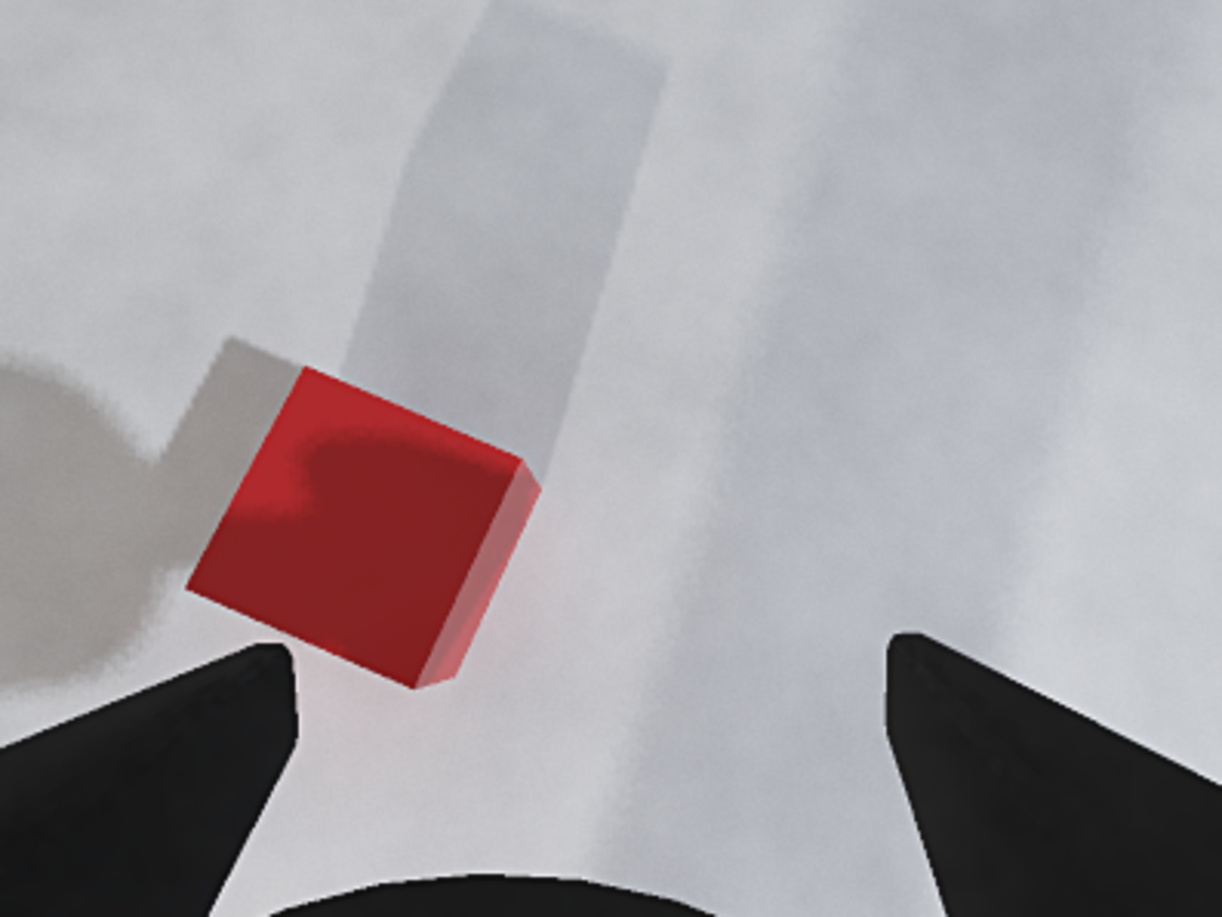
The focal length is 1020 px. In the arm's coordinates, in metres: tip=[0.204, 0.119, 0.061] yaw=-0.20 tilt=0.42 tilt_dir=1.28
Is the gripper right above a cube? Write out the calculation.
Cube: at (367, 530)
Going straight down, the gripper lands at: (608, 661)
Gap right in the picture ≈ -0.050 m
Gap up in the picture ≈ 0.030 m
Picture right, in the arm's axes = (cos(yaw), sin(yaw)) = (cos(-0.20), sin(-0.20)) = (0.980, -0.199)
Picture up, in the arm's axes = (-sin(yaw), cos(yaw)) = (0.199, 0.980)
Move = gap right · picture right + gap up · picture up = -0.050 · (0.980, -0.199) + 0.030 · (0.199, 0.980) = (-0.043, 0.039) m
New position = tip + move = (0.204, 0.119) + (-0.043, 0.039) = (0.161, 0.158) m
Distance to move = √((-0.043)² + 0.039²) = 0.058 m
Lined up (within 0.02 m)? 0.058 ≥ 0.02, so no
